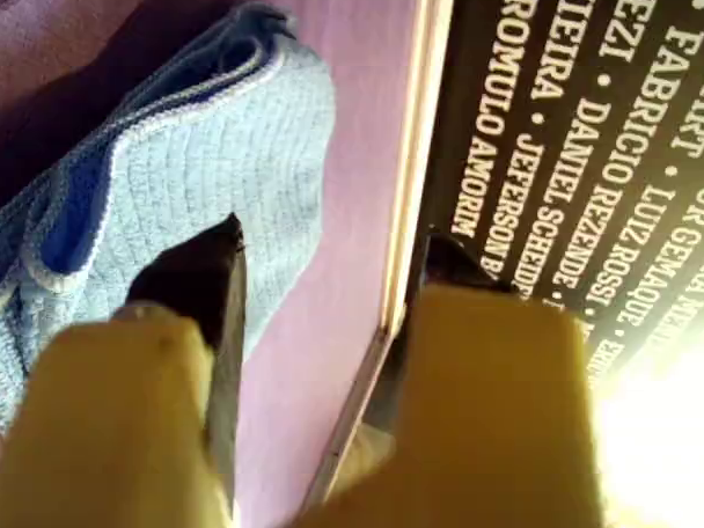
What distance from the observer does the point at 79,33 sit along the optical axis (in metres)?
0.182

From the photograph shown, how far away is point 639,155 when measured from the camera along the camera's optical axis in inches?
22.58

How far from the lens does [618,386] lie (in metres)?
0.836

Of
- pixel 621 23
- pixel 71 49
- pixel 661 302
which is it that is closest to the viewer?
pixel 71 49

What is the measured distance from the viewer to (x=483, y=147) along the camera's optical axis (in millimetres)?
631

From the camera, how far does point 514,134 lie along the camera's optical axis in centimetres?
60.7

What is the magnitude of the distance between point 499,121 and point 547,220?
135 mm

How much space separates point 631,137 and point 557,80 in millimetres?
87

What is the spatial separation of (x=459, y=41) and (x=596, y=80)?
123 millimetres

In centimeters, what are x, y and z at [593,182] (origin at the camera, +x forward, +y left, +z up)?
(61.4, -23.9, 8.1)

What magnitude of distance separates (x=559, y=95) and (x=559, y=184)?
10.4cm

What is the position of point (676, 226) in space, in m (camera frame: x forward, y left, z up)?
(0.614, -0.321, 0.037)

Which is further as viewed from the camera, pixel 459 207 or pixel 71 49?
pixel 459 207

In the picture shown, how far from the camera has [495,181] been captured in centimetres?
65.8

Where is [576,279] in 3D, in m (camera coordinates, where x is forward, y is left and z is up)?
(0.721, -0.261, -0.018)

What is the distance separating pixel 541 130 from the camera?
0.591 metres

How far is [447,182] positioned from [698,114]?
9.71 inches

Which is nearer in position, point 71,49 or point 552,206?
point 71,49

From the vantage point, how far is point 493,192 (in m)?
0.672

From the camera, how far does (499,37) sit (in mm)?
536

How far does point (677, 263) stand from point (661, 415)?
0.993ft

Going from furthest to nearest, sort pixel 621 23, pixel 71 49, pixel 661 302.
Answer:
pixel 661 302
pixel 621 23
pixel 71 49

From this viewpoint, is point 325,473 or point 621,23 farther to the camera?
point 325,473
